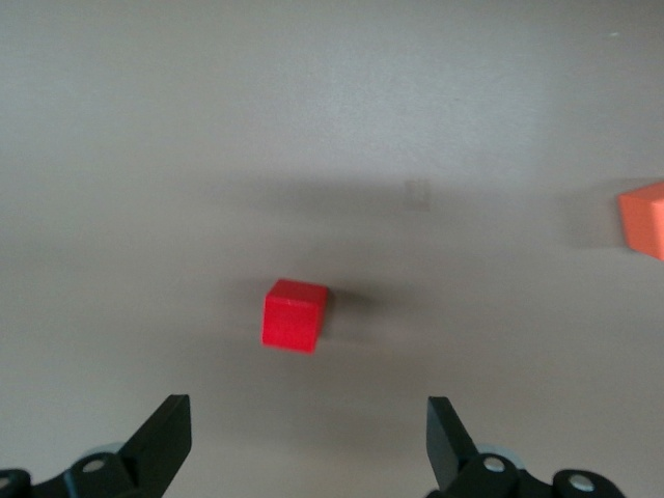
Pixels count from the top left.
If the end effector travels 10 centimeters straight along where it's pointed, does it stop short of the red block seen at (296, 315)? Write 1 for yes and 0 for no.
1
Quick one: lateral offset from the jaws to the red block seen at (296, 315) (cm)?
Left: 2.4 centimeters.
